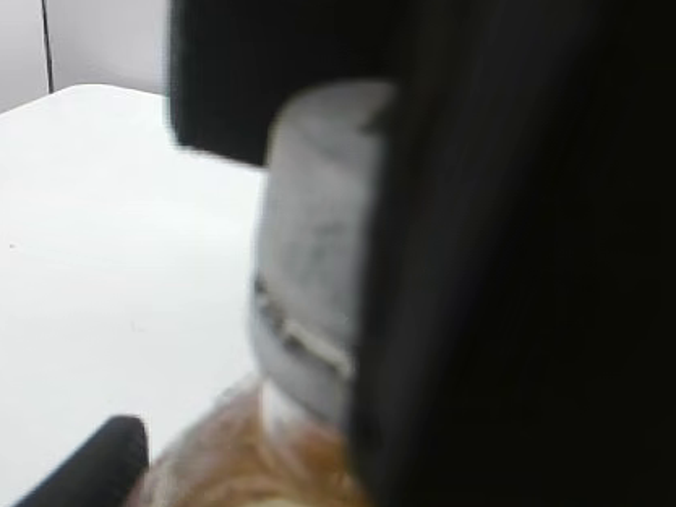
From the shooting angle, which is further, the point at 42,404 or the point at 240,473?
the point at 42,404

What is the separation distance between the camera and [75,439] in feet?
1.07

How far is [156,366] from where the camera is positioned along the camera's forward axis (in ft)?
1.22

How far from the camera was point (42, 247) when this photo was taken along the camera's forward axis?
1.532 feet

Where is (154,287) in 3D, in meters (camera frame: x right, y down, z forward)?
(-0.100, 0.018, 0.433)

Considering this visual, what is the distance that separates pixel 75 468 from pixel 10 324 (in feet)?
1.06

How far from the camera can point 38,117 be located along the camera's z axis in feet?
2.18

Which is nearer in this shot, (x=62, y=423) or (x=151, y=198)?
(x=62, y=423)

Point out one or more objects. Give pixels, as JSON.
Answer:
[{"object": "cap", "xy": [310, 251]}]

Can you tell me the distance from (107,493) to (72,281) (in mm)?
358

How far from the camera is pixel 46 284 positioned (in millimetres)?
432

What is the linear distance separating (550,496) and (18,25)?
0.73 m

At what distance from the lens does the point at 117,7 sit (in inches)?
27.12

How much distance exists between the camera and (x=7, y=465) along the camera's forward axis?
31.3 centimetres

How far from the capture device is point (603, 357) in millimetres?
55

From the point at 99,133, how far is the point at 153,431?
1.196ft

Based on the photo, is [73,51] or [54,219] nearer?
[54,219]

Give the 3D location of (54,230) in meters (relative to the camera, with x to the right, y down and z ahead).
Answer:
(-0.173, -0.014, 0.486)
